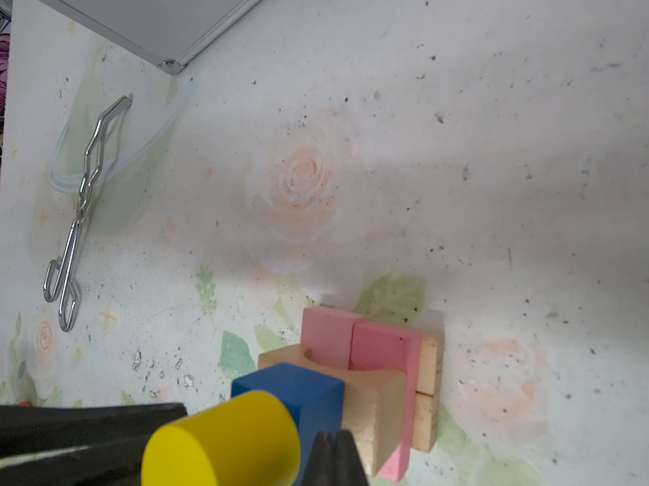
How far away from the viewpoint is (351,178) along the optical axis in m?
0.199

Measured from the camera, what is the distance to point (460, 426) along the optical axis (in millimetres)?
157

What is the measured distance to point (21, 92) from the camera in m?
0.481

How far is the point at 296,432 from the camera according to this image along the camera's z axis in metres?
0.100

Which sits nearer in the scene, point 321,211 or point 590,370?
point 590,370

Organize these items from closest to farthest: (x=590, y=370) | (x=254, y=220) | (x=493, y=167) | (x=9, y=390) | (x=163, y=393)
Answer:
(x=590, y=370)
(x=493, y=167)
(x=254, y=220)
(x=163, y=393)
(x=9, y=390)

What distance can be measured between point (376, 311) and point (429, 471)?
0.077 metres

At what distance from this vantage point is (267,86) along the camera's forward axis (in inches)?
9.41

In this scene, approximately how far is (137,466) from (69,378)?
34.3 centimetres

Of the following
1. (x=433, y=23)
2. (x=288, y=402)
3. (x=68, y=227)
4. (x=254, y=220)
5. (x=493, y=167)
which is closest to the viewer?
(x=288, y=402)

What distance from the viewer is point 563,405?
137mm

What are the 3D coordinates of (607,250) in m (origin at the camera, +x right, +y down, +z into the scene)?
(0.114, 0.003, 0.134)

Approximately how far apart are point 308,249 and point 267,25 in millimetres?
152

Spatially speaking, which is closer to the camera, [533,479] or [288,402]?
[288,402]

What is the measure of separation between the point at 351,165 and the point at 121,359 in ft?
0.880

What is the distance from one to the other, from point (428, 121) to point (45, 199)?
1.495ft

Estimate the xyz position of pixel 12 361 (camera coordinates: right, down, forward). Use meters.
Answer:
(-0.399, 0.142, 0.441)

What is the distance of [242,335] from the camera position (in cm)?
23.5

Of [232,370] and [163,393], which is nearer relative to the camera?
[232,370]

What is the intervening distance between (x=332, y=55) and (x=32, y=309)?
1.480 feet

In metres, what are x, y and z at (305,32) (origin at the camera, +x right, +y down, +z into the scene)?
(-0.012, -0.126, 0.224)

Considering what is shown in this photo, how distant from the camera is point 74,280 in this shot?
367mm

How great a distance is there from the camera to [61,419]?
0.344ft
